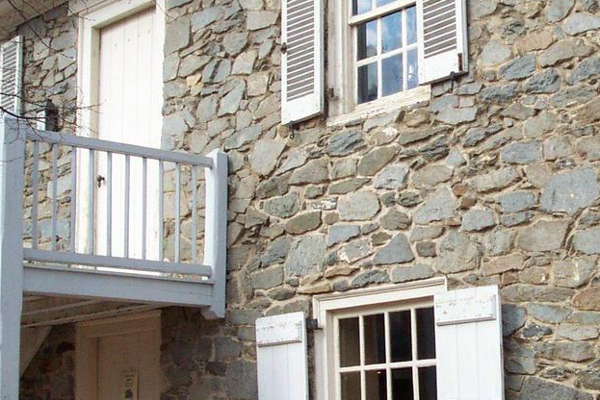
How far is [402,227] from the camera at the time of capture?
757cm

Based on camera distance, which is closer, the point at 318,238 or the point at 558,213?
the point at 558,213

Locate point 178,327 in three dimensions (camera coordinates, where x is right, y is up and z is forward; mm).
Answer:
(-878, -934, 9193)

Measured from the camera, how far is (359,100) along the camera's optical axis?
828 cm

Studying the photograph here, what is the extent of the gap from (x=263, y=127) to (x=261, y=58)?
0.51m

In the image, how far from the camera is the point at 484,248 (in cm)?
704

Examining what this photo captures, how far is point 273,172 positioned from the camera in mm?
8582

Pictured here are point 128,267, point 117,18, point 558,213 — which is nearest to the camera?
point 558,213

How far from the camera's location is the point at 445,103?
24.3ft

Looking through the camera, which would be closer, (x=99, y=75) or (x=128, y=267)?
(x=128, y=267)

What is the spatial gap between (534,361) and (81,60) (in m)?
5.36

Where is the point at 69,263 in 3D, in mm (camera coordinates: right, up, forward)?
(-1433, -405, 7997)

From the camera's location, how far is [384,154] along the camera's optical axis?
7755 millimetres

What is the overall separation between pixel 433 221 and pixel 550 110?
3.40 ft

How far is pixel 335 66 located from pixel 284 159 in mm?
724

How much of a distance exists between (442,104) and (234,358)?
2.45 metres

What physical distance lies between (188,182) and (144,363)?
1.53m

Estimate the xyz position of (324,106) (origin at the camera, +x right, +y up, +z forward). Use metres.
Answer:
(0.16, 0.62, 8.24)

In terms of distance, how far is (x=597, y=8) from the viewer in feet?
21.8

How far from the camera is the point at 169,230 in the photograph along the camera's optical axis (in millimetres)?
9305

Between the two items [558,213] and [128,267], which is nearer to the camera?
[558,213]

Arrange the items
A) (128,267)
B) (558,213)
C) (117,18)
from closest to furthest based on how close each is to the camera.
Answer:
1. (558,213)
2. (128,267)
3. (117,18)

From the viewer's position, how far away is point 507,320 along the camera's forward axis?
6.84 m
